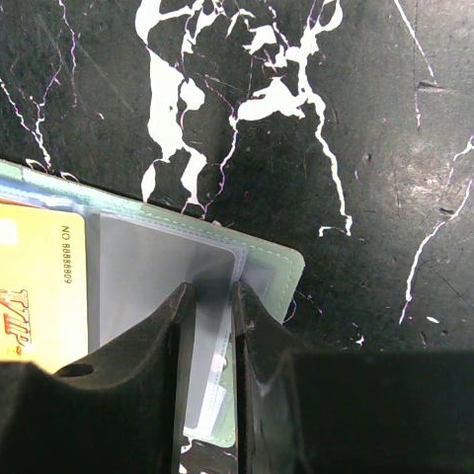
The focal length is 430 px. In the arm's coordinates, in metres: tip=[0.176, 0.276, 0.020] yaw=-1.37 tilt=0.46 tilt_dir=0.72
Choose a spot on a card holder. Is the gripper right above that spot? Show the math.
Card holder: pixel (155, 249)
Where the gripper would land: (213, 287)
Gap right in the picture: about -0.021 m
Gap up in the picture: about 0.013 m
Picture right, in the arm's axes = (cos(yaw), sin(yaw)) = (cos(-1.37), sin(-1.37)) = (0.199, -0.980)
Picture up, in the arm's axes = (-sin(yaw), cos(yaw)) = (0.980, 0.199)
Move = gap right * picture right + gap up * picture up = -0.021 * (0.199, -0.980) + 0.013 * (0.980, 0.199) = (0.009, 0.023) m
New position = tip + move = (0.176, 0.276) + (0.009, 0.023) = (0.185, 0.299) m
Length of the move = sqrt(0.009^2 + 0.023^2) = 0.025 m
Lined up (within 0.02 m)? 0.025 >= 0.02, so no
